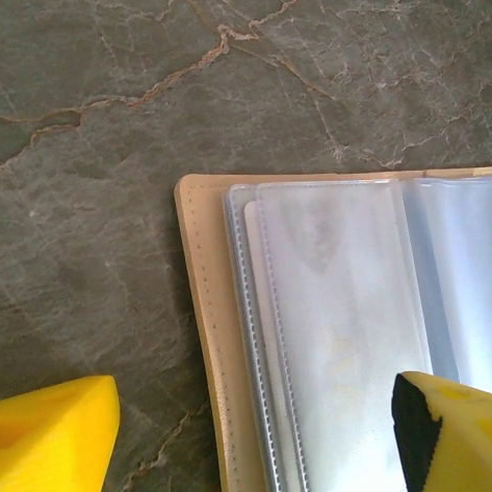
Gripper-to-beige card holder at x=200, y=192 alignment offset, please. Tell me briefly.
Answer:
Go 0.5 inches to the left and 1.5 inches up.
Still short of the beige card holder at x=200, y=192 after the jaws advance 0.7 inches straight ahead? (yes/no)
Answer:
yes
